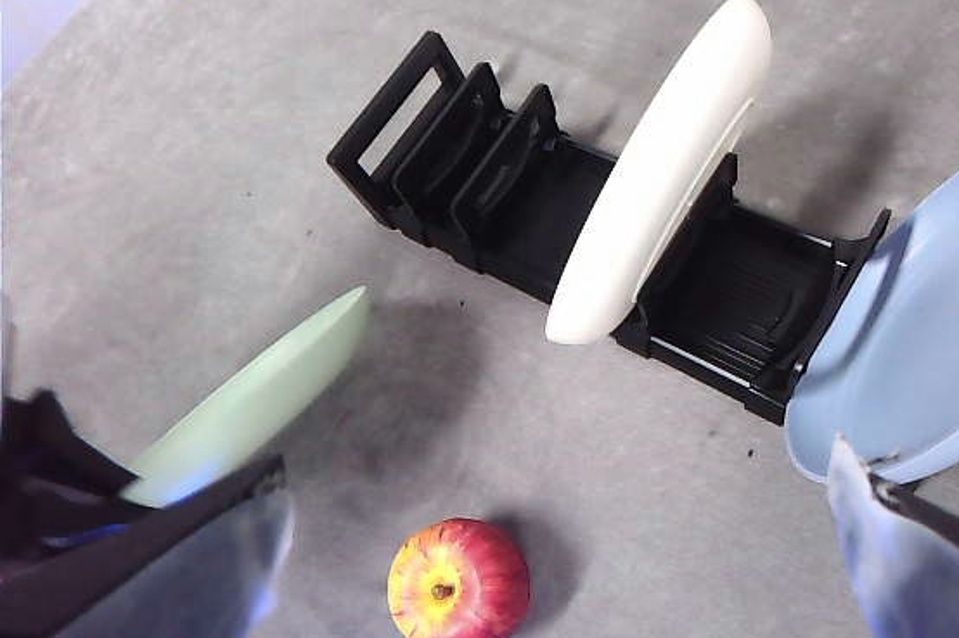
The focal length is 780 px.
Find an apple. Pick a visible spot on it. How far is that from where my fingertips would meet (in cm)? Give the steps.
Where the fingertips would meet: at (567, 478), depth ≈ 13.4 cm
Apple: at (459, 581), depth ≈ 39.3 cm
Ahead = object depth − fingertip depth = 39.3 − 13.4 = 25.9 cm
Right of the fingertips ≈ -5.4 cm
Down from the fingertips ≈ 10.2 cm
Total distance = √(ahead² + right² + down²) = √(25.9² + (-5.4)² + 10.2²) = 28.4 cm
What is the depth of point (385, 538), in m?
0.48
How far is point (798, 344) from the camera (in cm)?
44.4
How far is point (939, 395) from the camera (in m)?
0.36
